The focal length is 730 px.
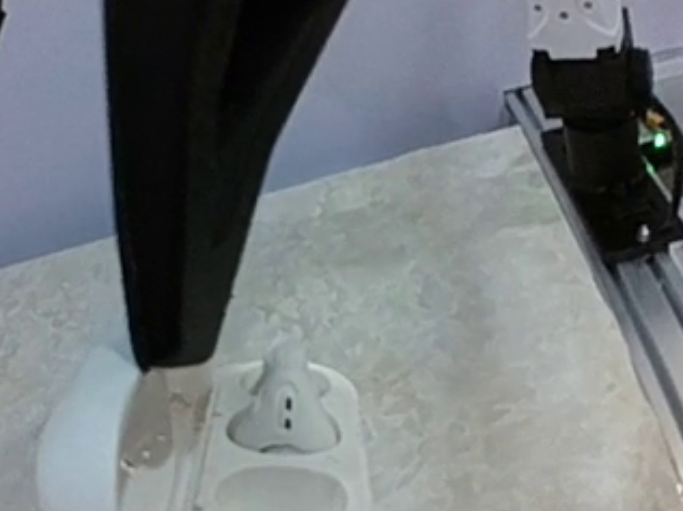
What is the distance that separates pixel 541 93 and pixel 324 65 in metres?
0.300

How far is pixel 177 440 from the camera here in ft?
0.284

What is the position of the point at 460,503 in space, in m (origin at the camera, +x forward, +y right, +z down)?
(0.397, 0.068, 0.140)

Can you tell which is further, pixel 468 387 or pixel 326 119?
pixel 326 119

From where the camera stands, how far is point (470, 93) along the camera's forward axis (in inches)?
30.25

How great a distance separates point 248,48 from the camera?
0.340 feet

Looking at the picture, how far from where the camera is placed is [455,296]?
1.772 ft

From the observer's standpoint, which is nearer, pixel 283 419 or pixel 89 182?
pixel 283 419

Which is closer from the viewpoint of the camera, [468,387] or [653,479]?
[653,479]

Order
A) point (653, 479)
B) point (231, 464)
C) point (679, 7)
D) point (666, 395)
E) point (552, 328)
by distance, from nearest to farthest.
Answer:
1. point (231, 464)
2. point (653, 479)
3. point (666, 395)
4. point (552, 328)
5. point (679, 7)

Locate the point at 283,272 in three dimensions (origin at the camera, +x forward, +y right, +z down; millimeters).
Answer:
(629, -50, 15)

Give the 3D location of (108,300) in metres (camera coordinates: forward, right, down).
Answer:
(0.678, -0.223, 0.044)

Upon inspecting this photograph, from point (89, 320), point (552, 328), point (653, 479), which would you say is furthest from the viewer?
point (89, 320)

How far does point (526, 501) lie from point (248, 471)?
334 millimetres

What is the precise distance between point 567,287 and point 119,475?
474 millimetres

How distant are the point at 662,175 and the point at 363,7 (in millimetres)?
340

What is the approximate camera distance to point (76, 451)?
0.073 m

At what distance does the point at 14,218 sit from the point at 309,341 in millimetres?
491

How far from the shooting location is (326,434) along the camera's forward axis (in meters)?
0.098

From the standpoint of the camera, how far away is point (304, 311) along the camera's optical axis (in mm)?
580

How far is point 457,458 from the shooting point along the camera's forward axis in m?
0.423

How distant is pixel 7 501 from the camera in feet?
1.615
